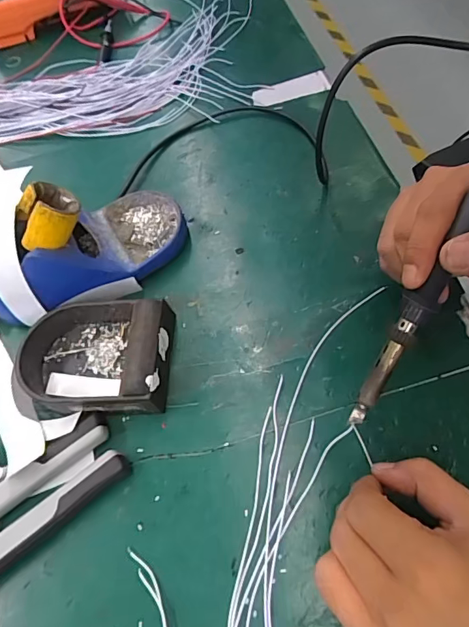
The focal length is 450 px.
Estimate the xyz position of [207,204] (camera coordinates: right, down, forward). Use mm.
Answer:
(-23, -101, 401)

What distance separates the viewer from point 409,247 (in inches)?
9.82

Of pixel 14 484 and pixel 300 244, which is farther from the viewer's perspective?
pixel 300 244

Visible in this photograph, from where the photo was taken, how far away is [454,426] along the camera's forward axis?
291mm

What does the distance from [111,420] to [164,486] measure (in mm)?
59

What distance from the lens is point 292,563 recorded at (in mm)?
275

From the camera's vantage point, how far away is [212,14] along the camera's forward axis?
51.6cm

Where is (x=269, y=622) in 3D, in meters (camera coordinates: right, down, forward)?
(0.021, 0.170, 0.265)

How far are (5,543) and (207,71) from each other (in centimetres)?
45.6

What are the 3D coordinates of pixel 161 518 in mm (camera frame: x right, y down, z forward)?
(-44, 126, 297)

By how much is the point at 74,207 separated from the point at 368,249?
0.742 ft

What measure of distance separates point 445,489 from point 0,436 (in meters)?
0.29

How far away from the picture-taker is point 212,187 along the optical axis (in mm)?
409

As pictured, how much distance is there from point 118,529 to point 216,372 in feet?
0.37

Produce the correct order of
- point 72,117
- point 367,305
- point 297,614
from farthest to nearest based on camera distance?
point 72,117
point 367,305
point 297,614

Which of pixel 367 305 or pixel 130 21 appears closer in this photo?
pixel 367 305

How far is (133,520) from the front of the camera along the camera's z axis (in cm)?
29.9

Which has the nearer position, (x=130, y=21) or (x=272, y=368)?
(x=272, y=368)

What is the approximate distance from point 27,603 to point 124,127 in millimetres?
400

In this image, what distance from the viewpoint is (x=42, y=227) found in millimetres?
308

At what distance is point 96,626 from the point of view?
0.28 meters

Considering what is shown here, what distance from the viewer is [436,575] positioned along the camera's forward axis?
0.626 ft

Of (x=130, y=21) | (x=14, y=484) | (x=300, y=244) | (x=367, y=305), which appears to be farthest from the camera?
(x=130, y=21)
